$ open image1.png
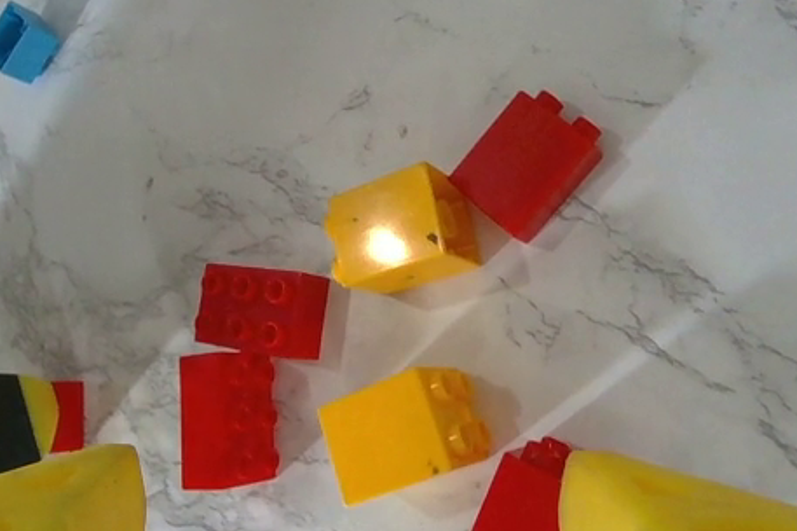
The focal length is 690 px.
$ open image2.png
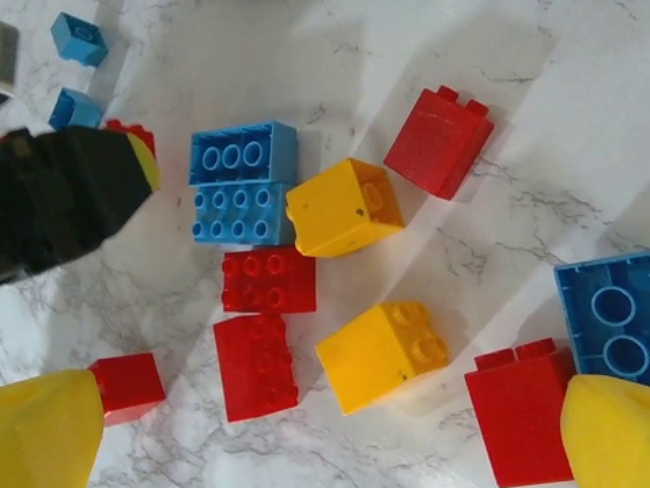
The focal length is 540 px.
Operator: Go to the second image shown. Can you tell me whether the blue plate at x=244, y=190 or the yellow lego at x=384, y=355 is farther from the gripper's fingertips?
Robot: The blue plate
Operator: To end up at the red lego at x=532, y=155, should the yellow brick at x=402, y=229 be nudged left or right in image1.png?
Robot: Right
